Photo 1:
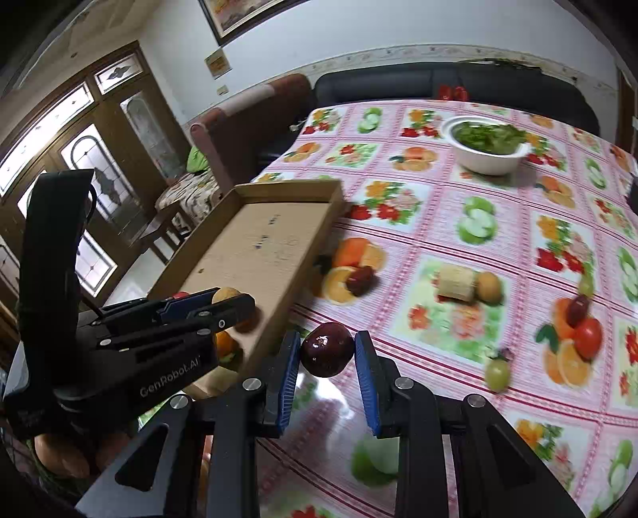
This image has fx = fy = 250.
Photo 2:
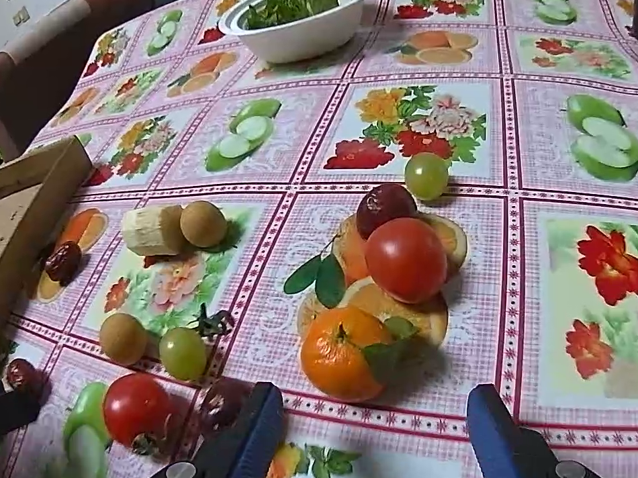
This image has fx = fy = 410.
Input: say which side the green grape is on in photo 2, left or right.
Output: right
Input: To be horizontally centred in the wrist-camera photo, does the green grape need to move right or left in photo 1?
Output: left
